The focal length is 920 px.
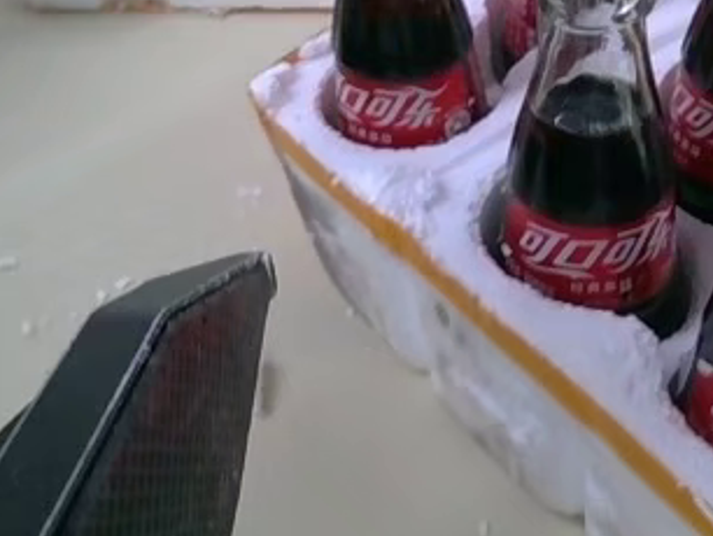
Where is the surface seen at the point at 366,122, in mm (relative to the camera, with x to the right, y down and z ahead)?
(4, -48, 303)

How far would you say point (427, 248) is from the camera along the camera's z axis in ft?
0.863

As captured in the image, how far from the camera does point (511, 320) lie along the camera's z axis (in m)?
0.240

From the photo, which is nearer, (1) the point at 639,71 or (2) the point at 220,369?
(2) the point at 220,369

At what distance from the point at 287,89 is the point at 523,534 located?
173 millimetres

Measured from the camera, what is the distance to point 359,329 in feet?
1.243

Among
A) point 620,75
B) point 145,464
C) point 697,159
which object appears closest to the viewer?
point 145,464

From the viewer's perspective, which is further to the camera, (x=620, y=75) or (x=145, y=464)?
(x=620, y=75)

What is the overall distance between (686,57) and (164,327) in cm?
24.0

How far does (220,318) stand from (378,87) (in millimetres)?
216

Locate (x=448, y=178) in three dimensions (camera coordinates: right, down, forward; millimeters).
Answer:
(29, -28, 282)

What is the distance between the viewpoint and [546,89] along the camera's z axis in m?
0.227

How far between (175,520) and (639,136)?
18.1 centimetres

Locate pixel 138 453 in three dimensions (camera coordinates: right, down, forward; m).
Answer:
(-0.016, 0.014, 0.070)

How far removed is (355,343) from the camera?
37.5 centimetres

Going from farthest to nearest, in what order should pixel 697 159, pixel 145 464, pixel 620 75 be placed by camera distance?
pixel 697 159, pixel 620 75, pixel 145 464

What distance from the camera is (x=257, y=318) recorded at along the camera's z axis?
0.328ft

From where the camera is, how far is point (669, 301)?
0.258 meters

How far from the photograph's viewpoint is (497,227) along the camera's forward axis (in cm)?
27.3

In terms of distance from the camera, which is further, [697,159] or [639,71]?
[697,159]

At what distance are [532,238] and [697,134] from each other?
0.238ft

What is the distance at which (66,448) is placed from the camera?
6.6cm

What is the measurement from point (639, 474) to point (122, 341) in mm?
173
